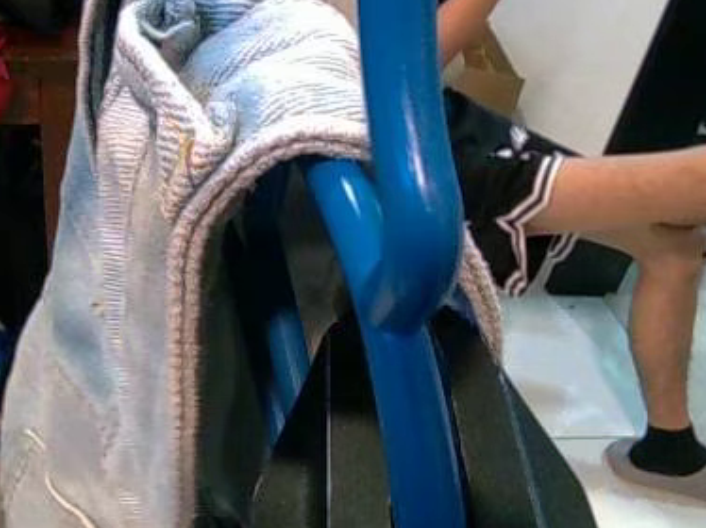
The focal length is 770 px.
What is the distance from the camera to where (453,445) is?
0.074 metres

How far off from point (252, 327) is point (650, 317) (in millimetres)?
1171

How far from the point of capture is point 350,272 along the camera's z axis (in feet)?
0.237

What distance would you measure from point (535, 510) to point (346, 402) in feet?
0.065

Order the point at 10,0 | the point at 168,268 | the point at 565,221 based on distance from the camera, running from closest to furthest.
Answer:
the point at 168,268, the point at 10,0, the point at 565,221

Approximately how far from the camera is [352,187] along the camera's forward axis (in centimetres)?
7.5

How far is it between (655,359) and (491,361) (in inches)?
47.74

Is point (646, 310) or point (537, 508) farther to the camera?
point (646, 310)

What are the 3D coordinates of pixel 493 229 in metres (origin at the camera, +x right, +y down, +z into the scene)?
(0.189, -0.048, 1.038)

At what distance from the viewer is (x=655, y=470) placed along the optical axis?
1263 millimetres

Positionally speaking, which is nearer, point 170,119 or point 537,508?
point 537,508

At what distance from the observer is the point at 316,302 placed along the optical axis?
10.7cm

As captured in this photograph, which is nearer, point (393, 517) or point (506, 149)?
point (393, 517)

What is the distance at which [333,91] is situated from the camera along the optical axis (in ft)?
0.288

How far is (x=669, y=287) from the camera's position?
114.2cm

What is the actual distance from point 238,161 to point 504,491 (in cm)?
4.3

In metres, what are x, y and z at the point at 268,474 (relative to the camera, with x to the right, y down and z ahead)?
(-0.008, 0.020, 0.073)

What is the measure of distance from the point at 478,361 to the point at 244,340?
1.43 inches

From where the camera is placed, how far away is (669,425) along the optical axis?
4.065 feet

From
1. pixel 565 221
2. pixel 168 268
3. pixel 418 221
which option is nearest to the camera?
pixel 418 221

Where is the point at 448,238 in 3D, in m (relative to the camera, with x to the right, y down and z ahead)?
(0.008, -0.002, 0.061)

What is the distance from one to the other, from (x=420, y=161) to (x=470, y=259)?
28 mm

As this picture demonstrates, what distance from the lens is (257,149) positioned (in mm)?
81
